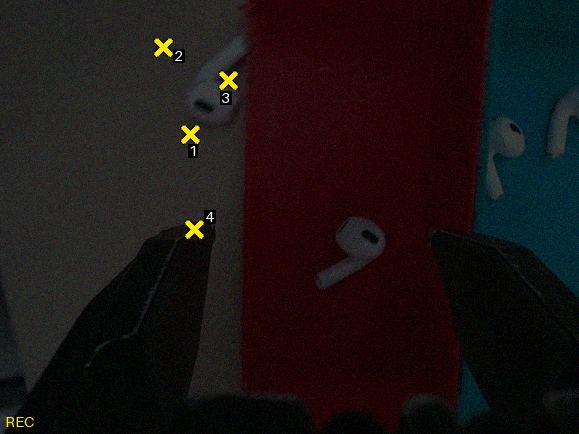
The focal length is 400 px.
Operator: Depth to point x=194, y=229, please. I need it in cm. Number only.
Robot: 9.0
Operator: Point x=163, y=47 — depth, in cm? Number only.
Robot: 15.0
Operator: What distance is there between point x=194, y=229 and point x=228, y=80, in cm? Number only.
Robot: 7.9
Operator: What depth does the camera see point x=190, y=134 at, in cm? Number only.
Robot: 15.4
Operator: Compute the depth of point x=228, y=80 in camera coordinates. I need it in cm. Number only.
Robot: 14.8
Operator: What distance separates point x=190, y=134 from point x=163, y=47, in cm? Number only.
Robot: 3.4
